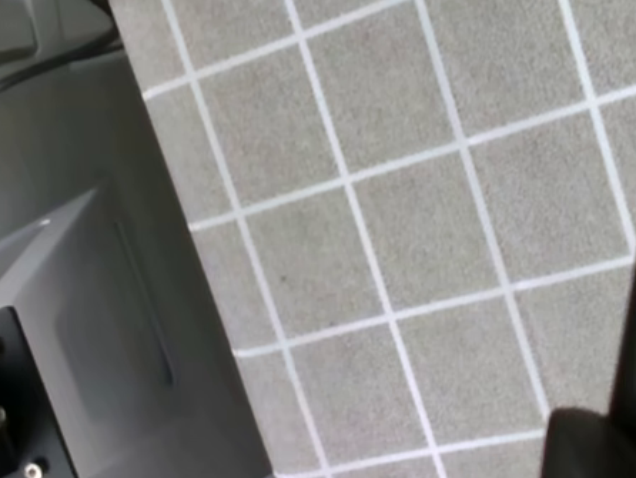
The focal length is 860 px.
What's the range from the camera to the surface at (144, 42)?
0.295m

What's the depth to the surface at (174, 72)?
0.295m

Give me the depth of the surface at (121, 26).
0.296m

